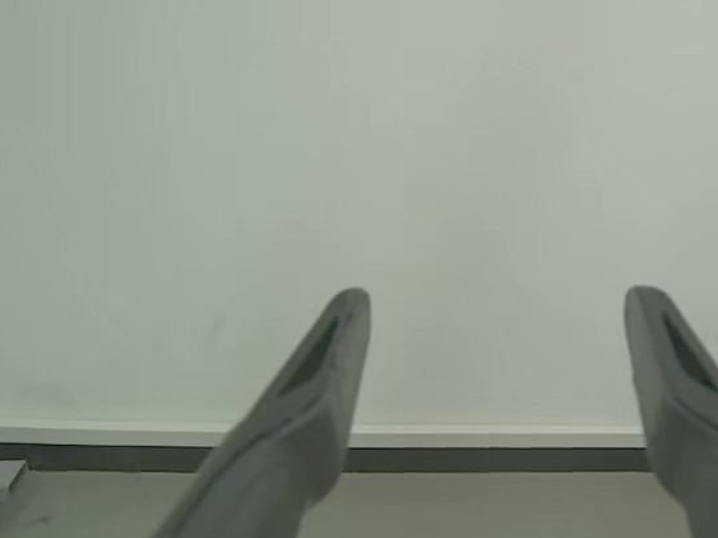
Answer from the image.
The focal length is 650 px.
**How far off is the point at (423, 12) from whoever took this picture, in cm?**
55.9 cm

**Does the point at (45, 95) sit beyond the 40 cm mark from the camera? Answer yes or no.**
yes

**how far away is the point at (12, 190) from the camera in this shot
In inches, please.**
25.3 in

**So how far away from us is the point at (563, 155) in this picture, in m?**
0.598 m

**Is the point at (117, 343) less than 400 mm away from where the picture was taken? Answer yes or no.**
no

